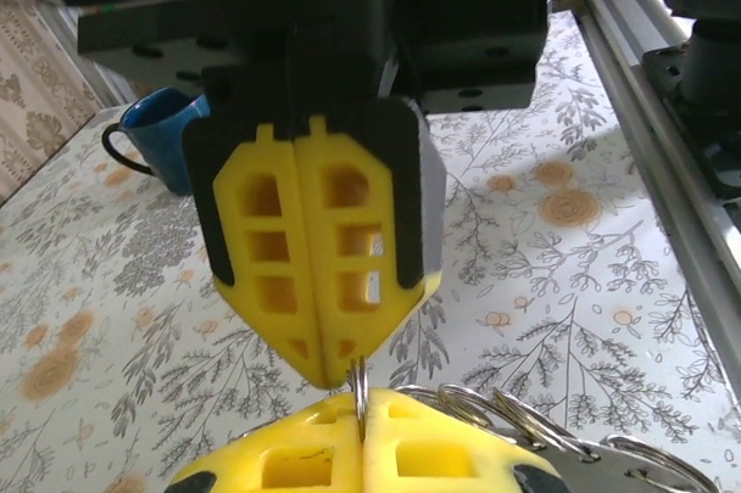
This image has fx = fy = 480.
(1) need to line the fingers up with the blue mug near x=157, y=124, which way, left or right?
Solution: left
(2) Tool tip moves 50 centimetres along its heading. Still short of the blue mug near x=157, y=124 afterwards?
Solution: no
